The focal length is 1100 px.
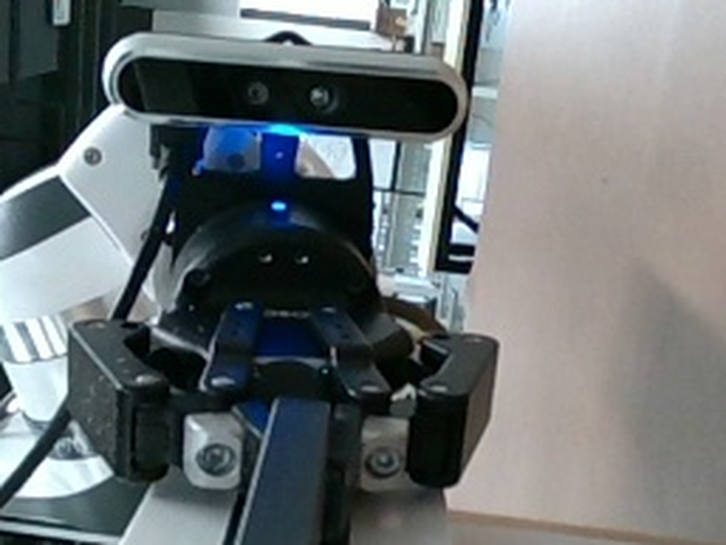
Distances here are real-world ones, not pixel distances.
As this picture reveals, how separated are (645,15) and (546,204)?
0.925 feet

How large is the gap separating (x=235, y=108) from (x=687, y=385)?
0.26 m

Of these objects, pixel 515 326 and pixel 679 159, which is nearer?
pixel 679 159

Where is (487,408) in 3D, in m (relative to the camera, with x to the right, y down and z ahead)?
(0.033, 0.037, 0.295)

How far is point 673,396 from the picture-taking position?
509mm

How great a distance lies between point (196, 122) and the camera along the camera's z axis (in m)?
0.33

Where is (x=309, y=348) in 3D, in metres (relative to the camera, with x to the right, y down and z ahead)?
(-0.014, 0.020, 0.287)

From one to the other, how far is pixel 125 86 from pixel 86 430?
0.11 m

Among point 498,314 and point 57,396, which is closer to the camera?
point 57,396

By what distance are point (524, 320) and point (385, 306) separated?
615mm

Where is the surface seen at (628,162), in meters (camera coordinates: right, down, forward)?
(0.157, -0.064, 0.658)

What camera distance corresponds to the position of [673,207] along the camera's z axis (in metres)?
0.55

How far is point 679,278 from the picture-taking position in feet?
1.72

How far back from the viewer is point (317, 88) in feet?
1.08

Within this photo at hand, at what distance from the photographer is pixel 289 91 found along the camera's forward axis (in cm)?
32.9

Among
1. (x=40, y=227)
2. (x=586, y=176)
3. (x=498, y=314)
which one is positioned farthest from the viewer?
(x=498, y=314)

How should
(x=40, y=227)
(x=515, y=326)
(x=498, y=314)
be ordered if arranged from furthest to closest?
(x=498, y=314)
(x=515, y=326)
(x=40, y=227)

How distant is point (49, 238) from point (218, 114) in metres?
0.16

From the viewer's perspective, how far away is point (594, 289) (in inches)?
27.53

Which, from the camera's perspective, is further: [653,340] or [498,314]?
[498,314]

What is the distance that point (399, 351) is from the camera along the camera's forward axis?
0.31 metres

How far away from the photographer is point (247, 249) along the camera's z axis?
12.67 inches

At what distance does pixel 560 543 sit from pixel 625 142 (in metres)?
0.37
